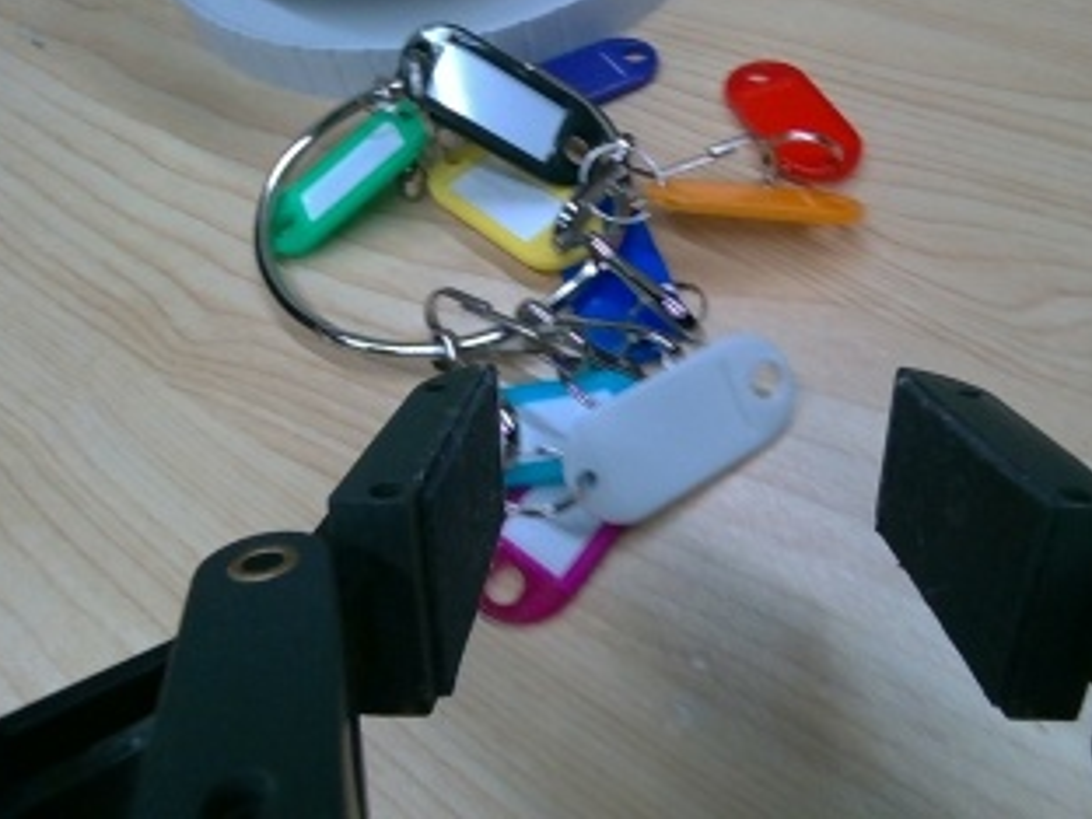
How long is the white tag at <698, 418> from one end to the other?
Approx. 4.7 centimeters.

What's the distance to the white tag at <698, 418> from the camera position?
Approx. 13.8 centimeters.

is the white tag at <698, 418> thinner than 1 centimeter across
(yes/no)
No.

